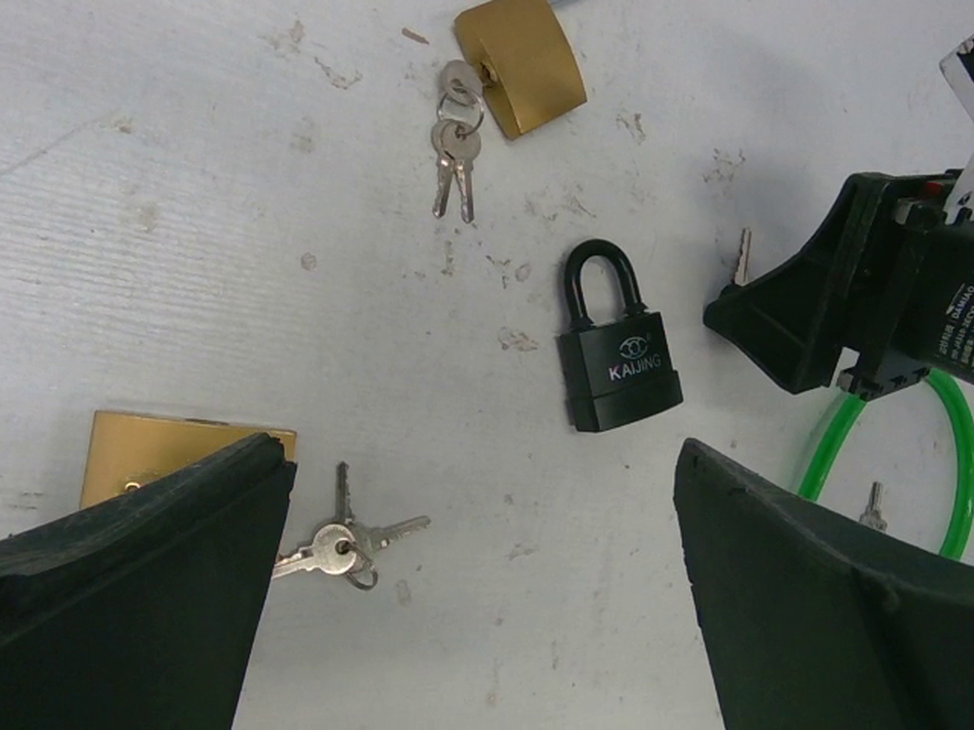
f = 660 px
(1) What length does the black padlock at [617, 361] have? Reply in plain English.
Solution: Roughly 87 millimetres at its longest.
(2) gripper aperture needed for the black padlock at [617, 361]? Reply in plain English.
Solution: My estimate is 53 millimetres.
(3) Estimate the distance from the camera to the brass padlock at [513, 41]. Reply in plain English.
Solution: Depth: 288 millimetres.
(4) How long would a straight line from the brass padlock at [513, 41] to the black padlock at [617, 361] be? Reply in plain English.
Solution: Approximately 150 millimetres.
